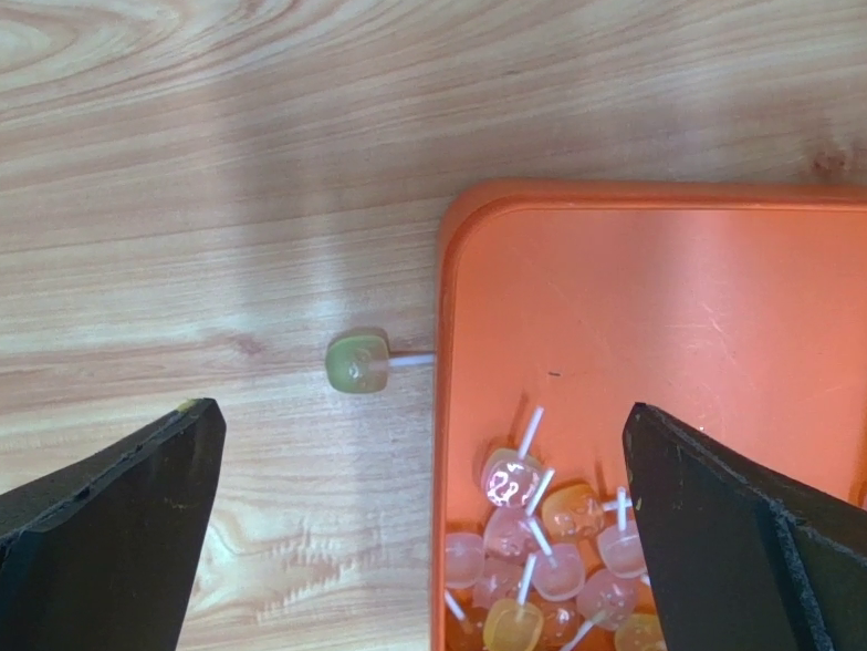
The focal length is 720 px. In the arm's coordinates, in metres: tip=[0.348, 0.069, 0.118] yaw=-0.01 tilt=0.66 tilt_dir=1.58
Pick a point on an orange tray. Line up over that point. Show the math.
Orange tray: pixel (837, 320)
Spot straight below the gripper: (430, 318)
Error right in the picture ≈ 0.146 m
Error up in the picture ≈ 0.001 m
Picture right, in the arm's axes = (cos(yaw), sin(yaw)) = (cos(-0.01), sin(-0.01)) = (1.000, -0.010)
Picture up, in the arm's axes = (-sin(yaw), cos(yaw)) = (0.010, 1.000)
Move = error right · picture right + error up · picture up = 0.146 · (1.000, -0.010) + 0.001 · (0.010, 1.000) = (0.146, 0.000) m
Target = tip + move = (0.348, 0.069) + (0.146, 0.000) = (0.494, 0.069) m
Distance to move = √(0.146² + 0.000²) = 0.146 m
Already lined up (within 0.02 m)? 0.146 ≥ 0.02, so no
